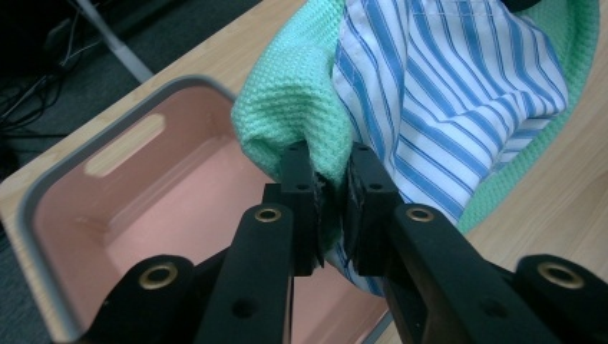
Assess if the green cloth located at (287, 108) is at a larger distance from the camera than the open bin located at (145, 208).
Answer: no
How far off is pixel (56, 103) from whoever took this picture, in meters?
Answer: ~1.451 m
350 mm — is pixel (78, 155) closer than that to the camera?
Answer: yes
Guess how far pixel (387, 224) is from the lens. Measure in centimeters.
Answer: ~7.3 cm
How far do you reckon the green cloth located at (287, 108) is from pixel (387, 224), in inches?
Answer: ~1.7 in
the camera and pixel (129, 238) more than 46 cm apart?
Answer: no
